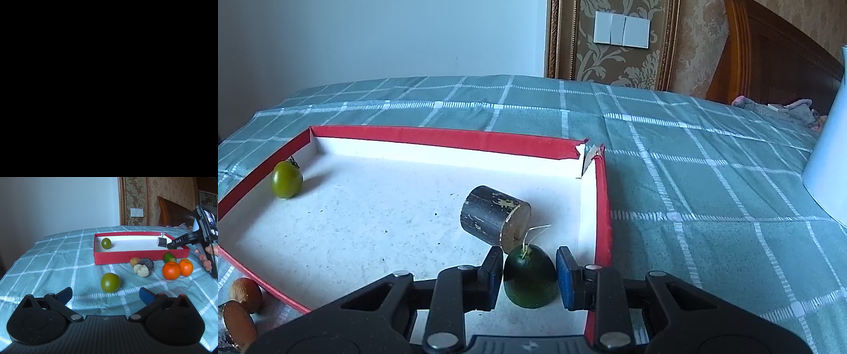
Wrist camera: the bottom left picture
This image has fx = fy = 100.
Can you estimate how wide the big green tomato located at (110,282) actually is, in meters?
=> I'd say 0.033 meters.
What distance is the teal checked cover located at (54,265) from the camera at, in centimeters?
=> Its depth is about 26.0 centimeters.
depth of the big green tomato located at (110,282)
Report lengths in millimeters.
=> The depth is 159 millimeters.
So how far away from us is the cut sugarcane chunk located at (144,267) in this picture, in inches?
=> The camera is 7.4 inches from the cut sugarcane chunk located at (144,267).
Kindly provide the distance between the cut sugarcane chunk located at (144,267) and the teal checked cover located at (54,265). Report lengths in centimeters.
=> About 23.1 centimeters, straight-line.
